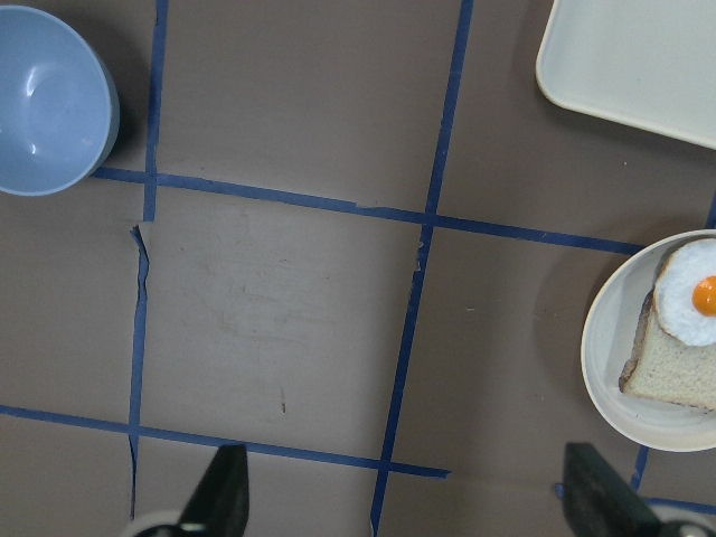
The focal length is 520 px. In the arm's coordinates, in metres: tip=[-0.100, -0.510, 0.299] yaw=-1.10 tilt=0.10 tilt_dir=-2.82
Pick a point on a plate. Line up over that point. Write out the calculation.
Plate: pixel (662, 425)
Where the gripper would land: (380, 267)
Offset right in the image ≈ 0.258 m
Offset up in the image ≈ -0.147 m
Image right, in the arm's axes = (cos(yaw), sin(yaw)) = (cos(-1.10), sin(-1.10)) = (0.454, -0.891)
Image up, in the arm's axes = (-sin(yaw), cos(yaw)) = (0.891, 0.454)
Move = offset right * image right + offset up * image up = 0.258 * (0.454, -0.891) + (-0.147) * (0.891, 0.454) = (-0.014, -0.297) m
New position = tip + move = (-0.100, -0.510) + (-0.014, -0.297) = (-0.114, -0.807) m
Distance to move = sqrt((-0.014)^2 + (-0.297)^2) = 0.297 m
Lined up before moving (within 0.02 m)? 0.297 >= 0.02, so no
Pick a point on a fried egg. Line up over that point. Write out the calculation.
Fried egg: pixel (685, 288)
Where the gripper would land: (380, 267)
Offset right in the image ≈ 0.252 m
Offset up in the image ≈ -0.013 m
Image right, in the arm's axes = (cos(yaw), sin(yaw)) = (cos(-1.10), sin(-1.10)) = (0.454, -0.891)
Image up, in the arm's axes = (-sin(yaw), cos(yaw)) = (0.891, 0.454)
Move = offset right * image right + offset up * image up = 0.252 * (0.454, -0.891) + (-0.013) * (0.891, 0.454) = (0.103, -0.230) m
New position = tip + move = (-0.100, -0.510) + (0.103, -0.230) = (0.003, -0.740) m
Distance to move = sqrt(0.103^2 + (-0.230)^2) = 0.252 m
Lined up before moving (within 0.02 m)? 0.252 >= 0.02, so no
